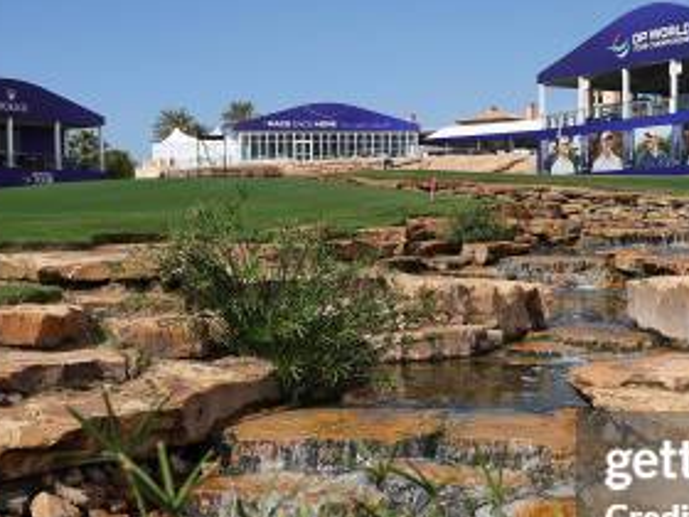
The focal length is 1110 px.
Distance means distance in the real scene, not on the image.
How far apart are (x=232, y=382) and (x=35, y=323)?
2.13m

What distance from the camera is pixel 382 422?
7835 mm

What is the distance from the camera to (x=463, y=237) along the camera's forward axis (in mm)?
18271

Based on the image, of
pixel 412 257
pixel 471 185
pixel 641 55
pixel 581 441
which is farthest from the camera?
pixel 641 55

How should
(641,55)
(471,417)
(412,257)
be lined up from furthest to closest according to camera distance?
(641,55)
(412,257)
(471,417)

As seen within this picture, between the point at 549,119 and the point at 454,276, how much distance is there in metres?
42.0

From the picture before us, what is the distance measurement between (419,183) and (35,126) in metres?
41.5

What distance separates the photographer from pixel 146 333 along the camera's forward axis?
9.82m

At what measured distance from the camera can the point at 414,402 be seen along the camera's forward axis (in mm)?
9122

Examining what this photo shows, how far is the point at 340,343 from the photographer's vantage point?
9.33 metres

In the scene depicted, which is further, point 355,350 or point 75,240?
point 75,240

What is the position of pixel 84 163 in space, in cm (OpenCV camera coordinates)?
(-1683, -612, 7491)

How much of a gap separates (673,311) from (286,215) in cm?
770

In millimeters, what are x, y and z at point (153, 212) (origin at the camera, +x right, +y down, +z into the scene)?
(-2957, -699, 17790)

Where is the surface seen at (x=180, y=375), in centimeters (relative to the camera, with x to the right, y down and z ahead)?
(-120, 87, 832)

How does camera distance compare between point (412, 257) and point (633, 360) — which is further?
point (412, 257)

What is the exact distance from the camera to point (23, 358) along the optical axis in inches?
342

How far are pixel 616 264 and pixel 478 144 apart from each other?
58204 millimetres

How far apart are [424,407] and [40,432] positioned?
126 inches

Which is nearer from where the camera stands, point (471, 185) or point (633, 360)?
point (633, 360)

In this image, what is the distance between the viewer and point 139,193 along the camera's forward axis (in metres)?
23.1

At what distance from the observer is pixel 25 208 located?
65.0ft

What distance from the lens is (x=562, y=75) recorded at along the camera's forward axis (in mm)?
55207
